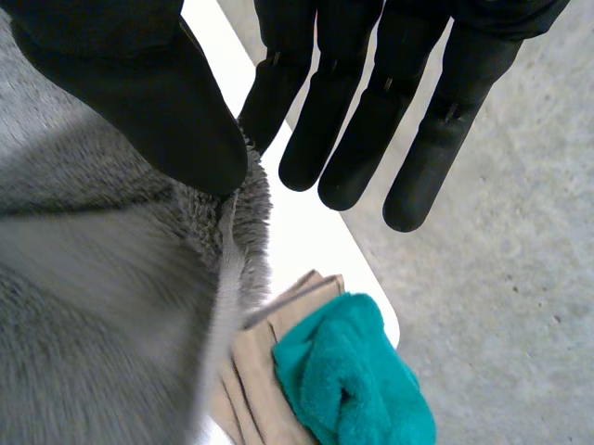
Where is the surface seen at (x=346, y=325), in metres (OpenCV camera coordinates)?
(0.054, 0.109, 0.374)

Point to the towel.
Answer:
(93, 306)

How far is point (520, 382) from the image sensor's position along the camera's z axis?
631 millimetres

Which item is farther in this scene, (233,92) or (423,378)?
(423,378)

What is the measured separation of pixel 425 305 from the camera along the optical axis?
0.67 m

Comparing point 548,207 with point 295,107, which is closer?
point 548,207

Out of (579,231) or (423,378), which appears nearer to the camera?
(579,231)

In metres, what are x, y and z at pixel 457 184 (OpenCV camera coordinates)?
(0.265, -0.056, 0.591)

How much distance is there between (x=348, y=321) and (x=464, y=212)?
0.33 m

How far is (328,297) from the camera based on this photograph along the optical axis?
0.43 meters

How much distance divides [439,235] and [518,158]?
0.552ft

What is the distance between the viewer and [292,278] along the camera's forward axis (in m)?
0.50

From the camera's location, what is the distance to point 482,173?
57.0 centimetres

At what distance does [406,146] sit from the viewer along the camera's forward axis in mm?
611

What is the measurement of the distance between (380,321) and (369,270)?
275mm

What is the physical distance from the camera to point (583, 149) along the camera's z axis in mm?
503

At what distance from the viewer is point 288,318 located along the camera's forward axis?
380mm

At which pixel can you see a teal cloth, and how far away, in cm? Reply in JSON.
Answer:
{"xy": [357, 380], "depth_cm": 26.7}

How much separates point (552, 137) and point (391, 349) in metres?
0.38
